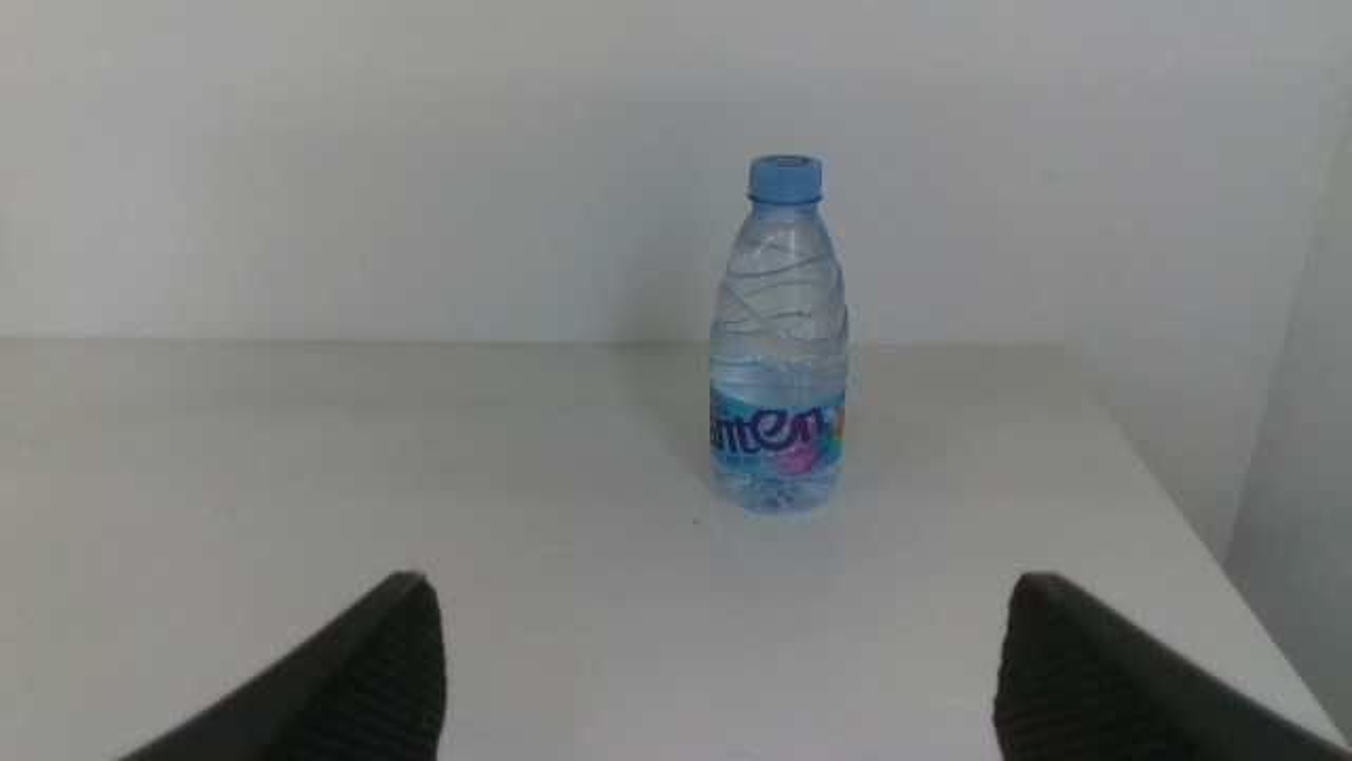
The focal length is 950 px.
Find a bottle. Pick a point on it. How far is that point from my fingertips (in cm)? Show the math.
Where the fingertips would meet: at (729, 635), depth ≈ 11.9 cm
Bottle: at (782, 320), depth ≈ 42.3 cm
Ahead = object depth - fingertip depth = 42.3 - 11.9 = 30.4 cm
Right of the fingertips ≈ 4.1 cm
Down from the fingertips ≈ -5.8 cm
Total distance = sqrt(ahead^2 + right^2 + down^2) = sqrt(30.4^2 + 4.1^2 + (-5.8)^2) = 31.2 cm
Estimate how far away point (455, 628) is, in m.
0.39
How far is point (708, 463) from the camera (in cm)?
50.5
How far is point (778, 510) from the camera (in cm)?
45.7
